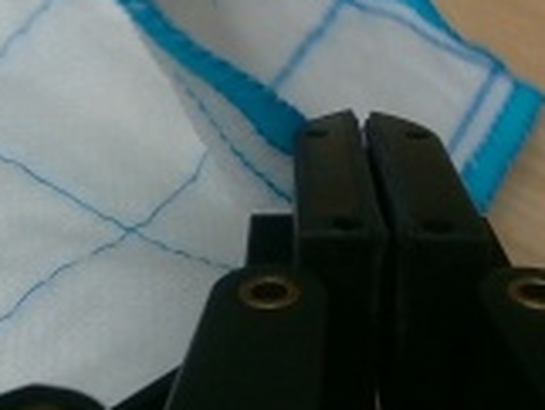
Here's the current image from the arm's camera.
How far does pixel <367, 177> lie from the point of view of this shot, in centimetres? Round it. 9 centimetres
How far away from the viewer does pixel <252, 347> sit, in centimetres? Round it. 7 centimetres
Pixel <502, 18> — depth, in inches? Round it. 6 inches
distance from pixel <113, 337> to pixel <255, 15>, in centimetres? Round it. 8 centimetres
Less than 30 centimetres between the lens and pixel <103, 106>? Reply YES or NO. YES
